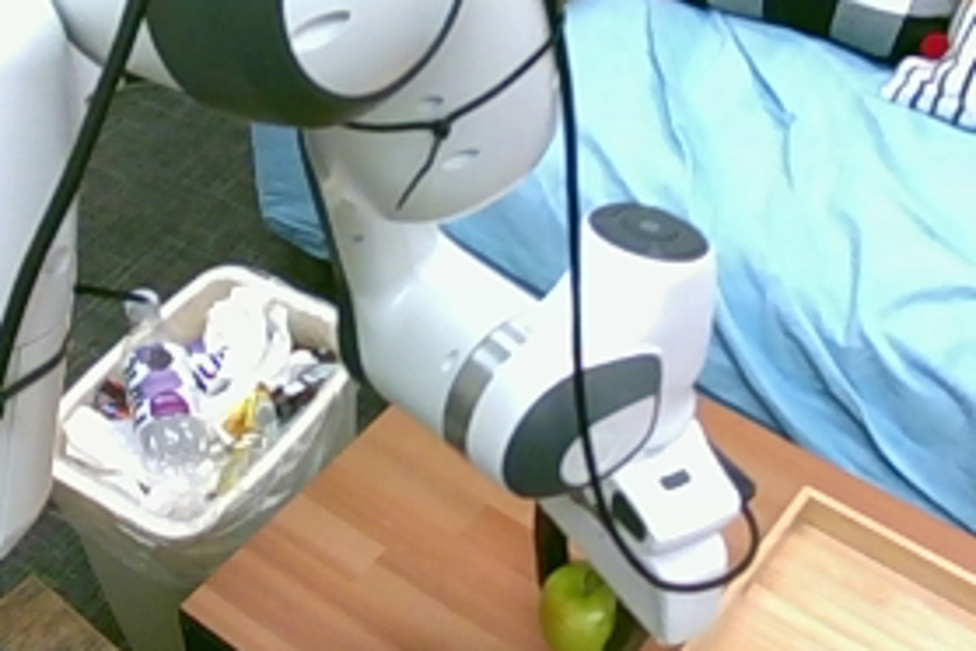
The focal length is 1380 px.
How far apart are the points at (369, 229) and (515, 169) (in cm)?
15.2
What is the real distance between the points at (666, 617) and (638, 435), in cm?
14.5
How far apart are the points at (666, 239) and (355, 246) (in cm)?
17.2
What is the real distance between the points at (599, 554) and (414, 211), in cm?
38.3
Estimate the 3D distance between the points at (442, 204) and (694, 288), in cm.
23.9
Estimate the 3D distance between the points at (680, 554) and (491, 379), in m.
0.180
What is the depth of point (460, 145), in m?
0.529
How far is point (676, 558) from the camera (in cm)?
81.0
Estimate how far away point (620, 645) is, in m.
0.915
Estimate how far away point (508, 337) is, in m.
0.729
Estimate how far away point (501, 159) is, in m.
0.538
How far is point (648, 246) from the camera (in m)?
0.736
